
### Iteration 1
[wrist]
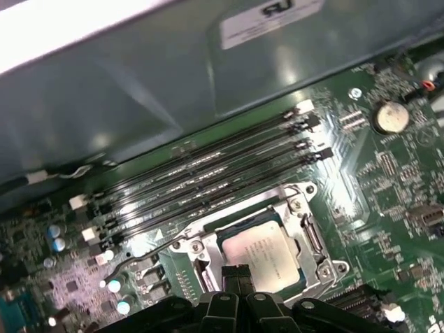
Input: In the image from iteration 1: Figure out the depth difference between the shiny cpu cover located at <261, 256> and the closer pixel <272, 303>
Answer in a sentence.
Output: My estimate is 69 mm.
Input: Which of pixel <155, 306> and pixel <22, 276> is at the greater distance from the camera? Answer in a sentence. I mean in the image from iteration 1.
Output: Pixel <22, 276> is the farther one.

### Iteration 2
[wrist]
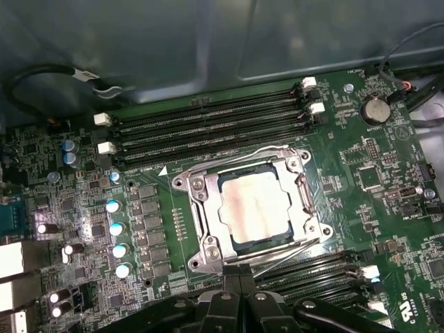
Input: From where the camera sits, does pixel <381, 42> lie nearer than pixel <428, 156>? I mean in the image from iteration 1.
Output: yes
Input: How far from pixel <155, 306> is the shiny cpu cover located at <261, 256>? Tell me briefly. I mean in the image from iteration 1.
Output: roughly 87 mm
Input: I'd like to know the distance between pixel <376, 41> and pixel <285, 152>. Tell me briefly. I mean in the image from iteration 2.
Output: About 102 mm.
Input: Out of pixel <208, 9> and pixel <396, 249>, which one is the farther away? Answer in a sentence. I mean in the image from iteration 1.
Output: Pixel <396, 249>, it's more distant.
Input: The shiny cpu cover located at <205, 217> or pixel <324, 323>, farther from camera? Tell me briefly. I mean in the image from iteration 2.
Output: the shiny cpu cover located at <205, 217>
